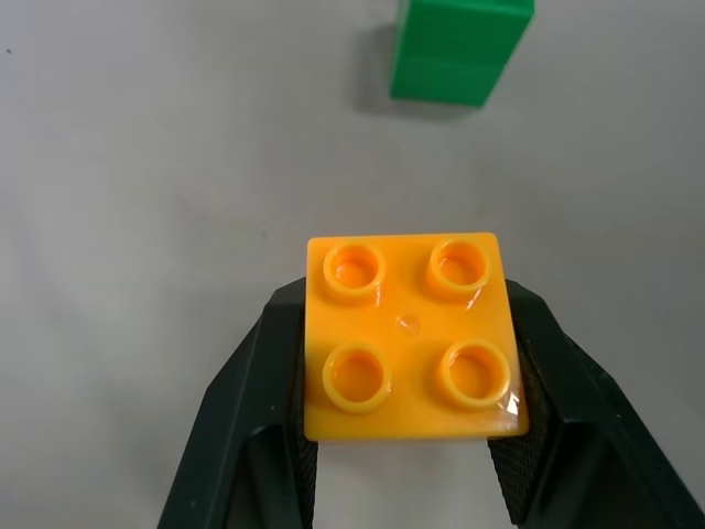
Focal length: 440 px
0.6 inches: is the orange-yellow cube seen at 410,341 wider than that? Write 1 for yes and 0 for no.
1
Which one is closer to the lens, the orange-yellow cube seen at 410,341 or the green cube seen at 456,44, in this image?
the orange-yellow cube
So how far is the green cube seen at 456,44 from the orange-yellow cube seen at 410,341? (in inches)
approximately 4.1 inches
